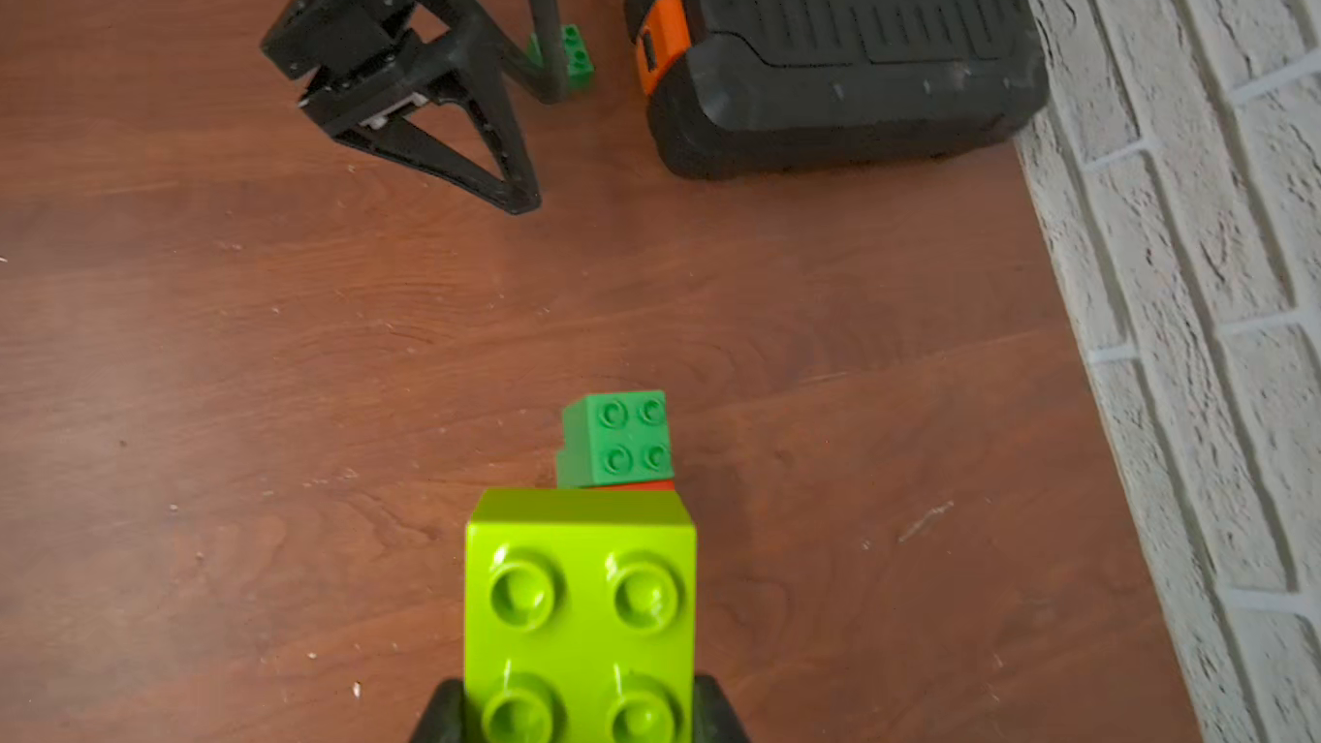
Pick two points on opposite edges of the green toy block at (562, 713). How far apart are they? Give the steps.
Actual span ≈ 3.0 cm
Opposite edges: (466, 713), (689, 715)
Span in pixels = √((689 - 466)² + (715 - 713)²) = 223 px
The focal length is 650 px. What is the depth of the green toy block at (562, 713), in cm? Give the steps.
Depth = focal length · actual span / span in pixels = 650 · 3.0 / 223 = 8.7 cm
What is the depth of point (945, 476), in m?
0.451
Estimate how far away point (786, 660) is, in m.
0.391
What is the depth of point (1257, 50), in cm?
39.5
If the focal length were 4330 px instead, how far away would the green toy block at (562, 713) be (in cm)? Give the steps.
Depth = focal length · actual span / span in pixels = 4330 · 3.0 / 223 = 58.3 cm
